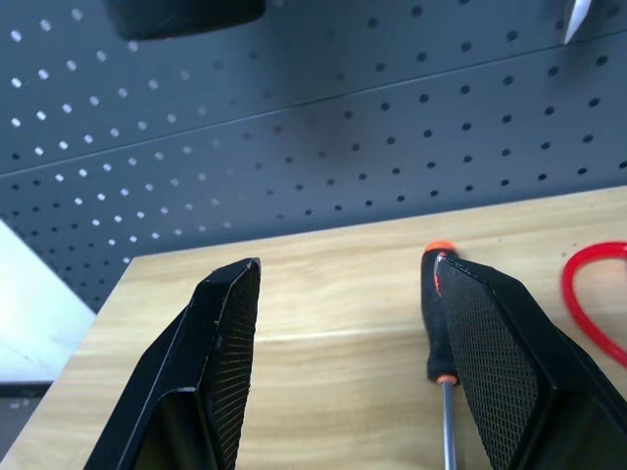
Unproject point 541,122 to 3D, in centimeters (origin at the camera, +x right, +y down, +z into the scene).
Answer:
(16.1, -8.1, 26.8)

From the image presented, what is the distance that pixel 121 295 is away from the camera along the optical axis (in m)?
0.33

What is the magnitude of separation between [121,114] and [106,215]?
124 mm

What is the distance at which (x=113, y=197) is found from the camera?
36.6 centimetres

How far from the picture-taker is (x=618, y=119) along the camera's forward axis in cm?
25.9

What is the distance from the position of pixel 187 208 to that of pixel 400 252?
0.20 m

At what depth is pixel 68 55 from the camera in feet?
0.92

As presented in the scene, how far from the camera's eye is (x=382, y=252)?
291mm

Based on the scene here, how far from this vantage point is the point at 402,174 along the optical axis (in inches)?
12.32

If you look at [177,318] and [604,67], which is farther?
[604,67]

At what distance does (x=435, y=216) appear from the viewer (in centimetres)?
30.7

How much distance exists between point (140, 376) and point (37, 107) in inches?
13.52

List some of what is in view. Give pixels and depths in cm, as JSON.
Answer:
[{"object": "screwdriver", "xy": [435, 322], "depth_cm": 21.7}]

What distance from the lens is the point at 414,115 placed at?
0.904 ft

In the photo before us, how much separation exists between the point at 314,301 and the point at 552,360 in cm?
21.4

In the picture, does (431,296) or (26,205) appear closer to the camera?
(431,296)

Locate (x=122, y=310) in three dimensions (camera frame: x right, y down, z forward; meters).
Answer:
(-0.158, 0.061, 0.319)

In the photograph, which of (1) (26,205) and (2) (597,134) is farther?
(1) (26,205)
